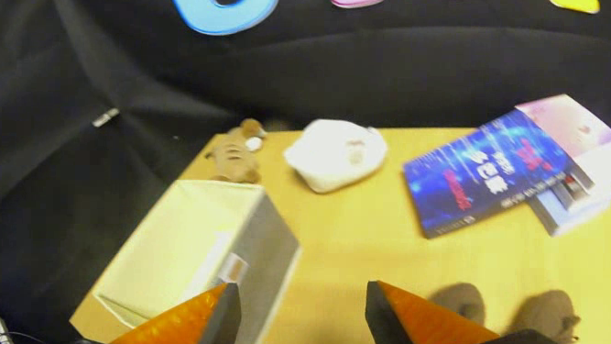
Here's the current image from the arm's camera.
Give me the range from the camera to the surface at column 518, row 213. Depth: 41.2cm.
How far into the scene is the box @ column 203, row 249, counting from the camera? 55.0cm, roughly.
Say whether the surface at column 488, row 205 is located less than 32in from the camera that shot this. yes
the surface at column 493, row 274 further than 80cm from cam no
